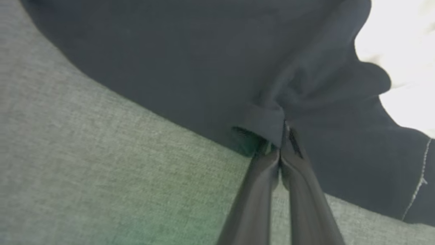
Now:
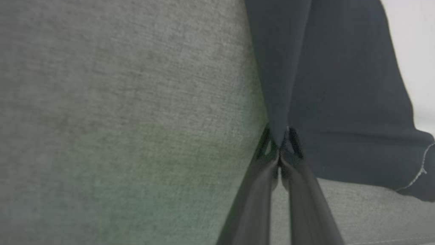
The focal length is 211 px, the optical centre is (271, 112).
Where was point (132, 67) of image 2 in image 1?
[145, 240]
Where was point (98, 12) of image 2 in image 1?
[123, 196]
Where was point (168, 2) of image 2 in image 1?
[181, 181]
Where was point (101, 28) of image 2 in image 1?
[124, 209]
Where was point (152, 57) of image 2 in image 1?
[162, 230]
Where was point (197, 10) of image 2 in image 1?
[204, 185]
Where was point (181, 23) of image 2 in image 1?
[189, 198]
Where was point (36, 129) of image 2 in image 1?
out of view
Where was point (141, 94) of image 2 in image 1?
out of view
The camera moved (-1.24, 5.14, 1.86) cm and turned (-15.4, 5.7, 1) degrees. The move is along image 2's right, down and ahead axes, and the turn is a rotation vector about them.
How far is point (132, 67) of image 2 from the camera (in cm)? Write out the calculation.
Match in image 1: (145, 240)
Lens distortion: small
Without the rotation = (145, 240) rotated by (15.4, -5.7, -1) degrees = (134, 179)
Parallax in y = 179 − 67 = 112 px
Pixels from centre = 179 − 112 = 67 px
Depth = (focal length × move down − pixels from centre × move ahead) ÷ parallax = (211 × 5.14 − 67 × 1.86) ÷ 112 = (1084.54 − 124.62) ÷ 112 = 959.92 ÷ 112 = 8.6 cm
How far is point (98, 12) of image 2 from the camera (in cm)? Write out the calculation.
Match in image 1: (123, 196)
Lens distortion: too large to triangulate
Depth ≈ 7.6 cm
